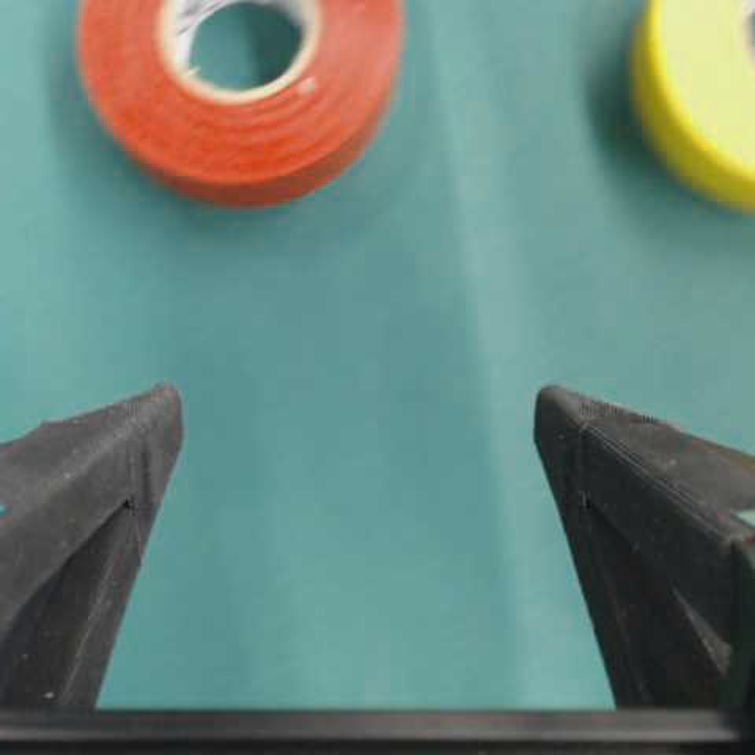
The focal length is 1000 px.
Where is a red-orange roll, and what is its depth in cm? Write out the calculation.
Pixel: (254, 148)
Edges: (93, 103), (387, 103)
Size in the image = 387 - 93 = 294 px
Actual size ~ 6.7 cm
Distance = focal length * actual size / size in the image = 1000 * 6.7 / 294 = 22.8 cm
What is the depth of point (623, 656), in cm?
12.7
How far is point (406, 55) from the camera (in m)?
0.249
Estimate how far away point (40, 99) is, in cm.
24.7
